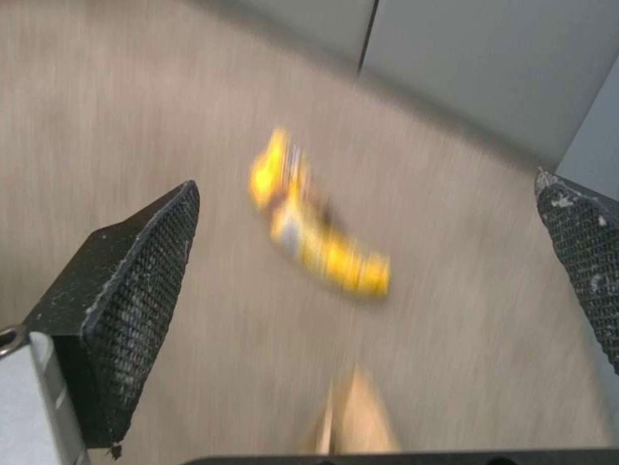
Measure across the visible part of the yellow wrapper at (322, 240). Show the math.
Actual size ≈ 20.7 cm
Endpoints: (256, 158), (369, 298)
Size in the image = √((369 - 256)² + (298 - 158)²) = 180 px
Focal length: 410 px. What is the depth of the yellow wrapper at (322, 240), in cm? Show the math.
Depth = focal length × actual size / size in the image = 410 × 20.7 / 180 = 47.1 cm
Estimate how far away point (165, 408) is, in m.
0.318
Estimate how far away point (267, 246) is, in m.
0.455
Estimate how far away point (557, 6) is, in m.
0.627
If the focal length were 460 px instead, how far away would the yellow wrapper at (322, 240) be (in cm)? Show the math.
Depth = focal length × actual size / size in the image = 460 × 20.7 / 180 = 52.9 cm
